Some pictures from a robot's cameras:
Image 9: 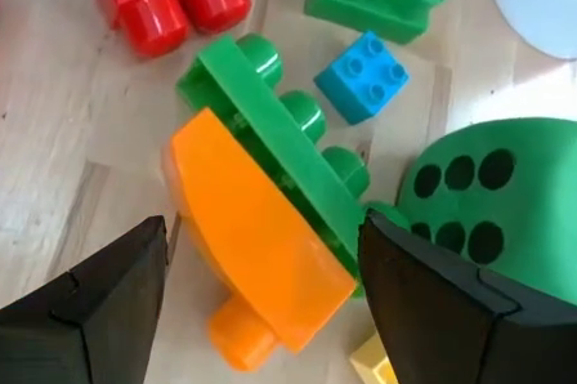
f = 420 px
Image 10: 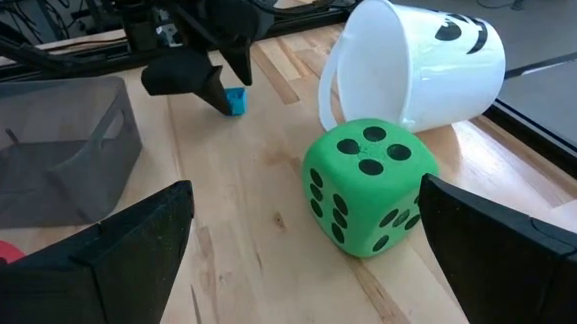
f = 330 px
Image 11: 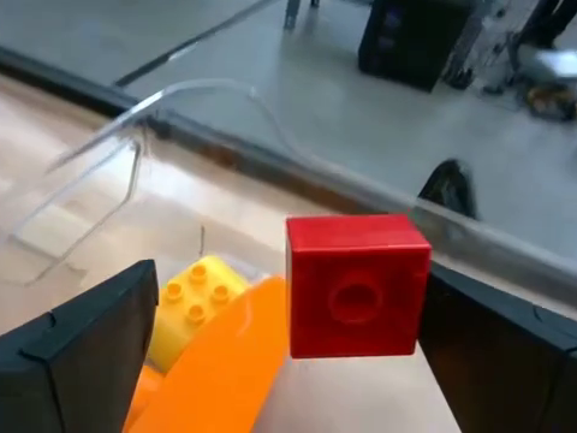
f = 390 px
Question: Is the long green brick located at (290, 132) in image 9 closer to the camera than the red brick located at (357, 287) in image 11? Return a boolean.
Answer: false

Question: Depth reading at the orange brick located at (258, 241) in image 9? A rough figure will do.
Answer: 16 centimeters

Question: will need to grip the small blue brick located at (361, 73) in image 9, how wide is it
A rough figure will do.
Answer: 4 centimeters

